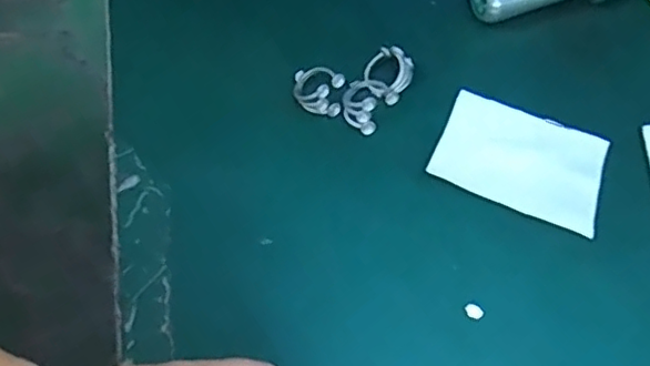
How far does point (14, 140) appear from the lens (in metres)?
1.097

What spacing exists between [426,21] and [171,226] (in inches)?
6.12

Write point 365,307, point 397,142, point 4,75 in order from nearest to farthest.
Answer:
1. point 365,307
2. point 397,142
3. point 4,75

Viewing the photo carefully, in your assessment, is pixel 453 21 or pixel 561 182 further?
pixel 453 21

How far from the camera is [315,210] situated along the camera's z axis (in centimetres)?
28.0

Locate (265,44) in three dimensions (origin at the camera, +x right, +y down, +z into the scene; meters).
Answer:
(-0.029, -0.067, 0.313)

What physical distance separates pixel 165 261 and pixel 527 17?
8.11 inches

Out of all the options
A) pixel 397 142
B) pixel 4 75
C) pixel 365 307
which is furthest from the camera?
pixel 4 75

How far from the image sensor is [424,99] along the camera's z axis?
29.9 centimetres

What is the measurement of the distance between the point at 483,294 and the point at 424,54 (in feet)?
0.380

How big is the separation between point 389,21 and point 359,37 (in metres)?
0.017

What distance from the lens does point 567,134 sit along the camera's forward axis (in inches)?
11.66

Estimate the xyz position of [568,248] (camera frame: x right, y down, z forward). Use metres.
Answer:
(0.102, 0.028, 0.272)

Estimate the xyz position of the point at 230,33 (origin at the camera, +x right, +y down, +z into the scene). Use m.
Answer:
(-0.047, -0.073, 0.318)

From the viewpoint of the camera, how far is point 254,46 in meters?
0.313

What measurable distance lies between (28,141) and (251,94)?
917mm

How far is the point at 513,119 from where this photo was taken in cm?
29.7

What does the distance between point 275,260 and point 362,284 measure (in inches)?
1.48

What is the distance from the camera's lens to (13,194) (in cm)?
104.5

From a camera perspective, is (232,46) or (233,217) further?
(232,46)

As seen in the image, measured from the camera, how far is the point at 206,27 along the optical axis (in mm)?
318

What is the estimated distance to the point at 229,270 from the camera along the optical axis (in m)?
0.268
